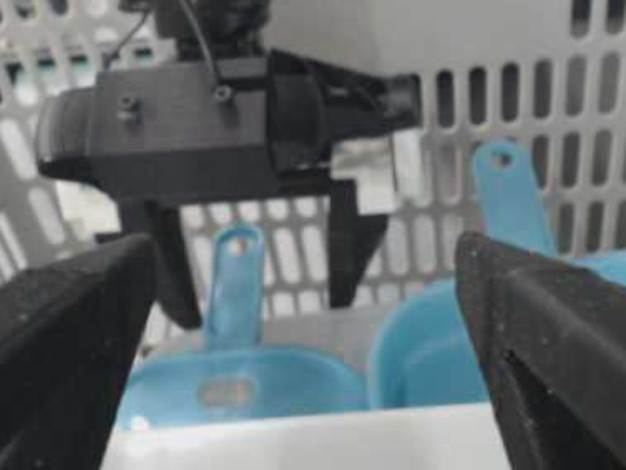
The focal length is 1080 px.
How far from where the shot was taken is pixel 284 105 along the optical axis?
13.84 inches

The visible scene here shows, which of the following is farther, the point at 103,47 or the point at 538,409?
the point at 103,47

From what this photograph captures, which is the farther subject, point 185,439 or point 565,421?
point 185,439

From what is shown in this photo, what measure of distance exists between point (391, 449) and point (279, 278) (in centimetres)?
33.8

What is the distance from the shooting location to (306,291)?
560 mm

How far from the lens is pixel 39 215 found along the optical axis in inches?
21.27

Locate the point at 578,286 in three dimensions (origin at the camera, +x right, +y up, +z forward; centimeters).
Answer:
(3.0, -0.6, 12.1)

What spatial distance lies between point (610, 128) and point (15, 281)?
429 millimetres

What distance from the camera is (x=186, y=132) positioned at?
0.34 metres

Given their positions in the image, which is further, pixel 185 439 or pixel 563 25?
pixel 563 25

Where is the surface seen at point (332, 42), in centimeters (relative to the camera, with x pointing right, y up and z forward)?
(0.9, 8.7, 48.8)

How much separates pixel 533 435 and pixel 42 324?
5.8 cm

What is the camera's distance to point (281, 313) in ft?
1.84

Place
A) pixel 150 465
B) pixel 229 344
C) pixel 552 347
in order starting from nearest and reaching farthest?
pixel 552 347 → pixel 150 465 → pixel 229 344

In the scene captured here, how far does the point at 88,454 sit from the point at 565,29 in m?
0.40

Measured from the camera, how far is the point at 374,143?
0.37m

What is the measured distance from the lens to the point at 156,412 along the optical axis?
42.1cm

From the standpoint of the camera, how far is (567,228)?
0.56 m

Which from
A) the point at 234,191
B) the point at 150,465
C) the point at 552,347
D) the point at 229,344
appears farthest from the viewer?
the point at 229,344

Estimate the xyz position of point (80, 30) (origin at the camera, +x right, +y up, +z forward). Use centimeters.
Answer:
(-10.4, 9.2, 48.1)

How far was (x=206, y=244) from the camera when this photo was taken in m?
0.55

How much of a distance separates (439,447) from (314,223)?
1.074 feet
